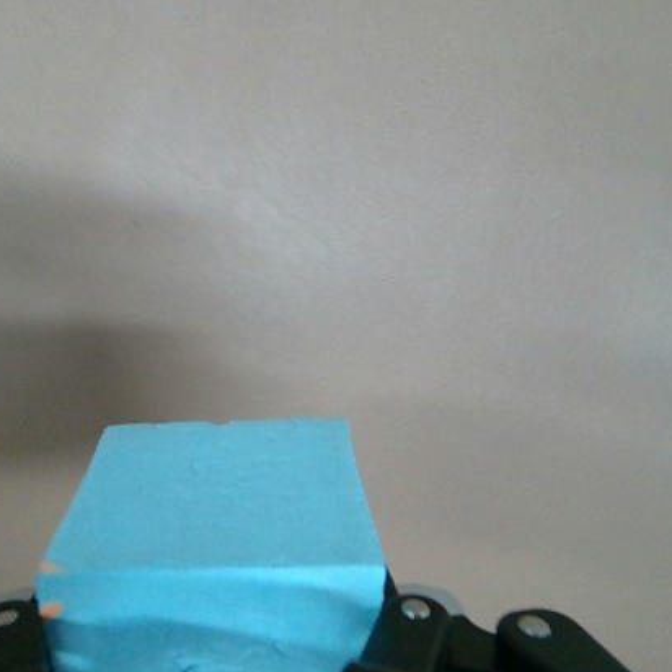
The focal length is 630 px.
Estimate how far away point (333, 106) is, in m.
0.301
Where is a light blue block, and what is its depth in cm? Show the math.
Location: (211, 571)
Edge pixels: (44, 561), (382, 561)
Apparent size = 382 - 44 = 338 px
Physical size: about 5.9 cm
Depth = focal length * physical size / apparent size = 630 * 5.9 / 338 = 11.0 cm
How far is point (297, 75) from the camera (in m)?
0.296
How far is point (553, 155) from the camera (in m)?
0.324
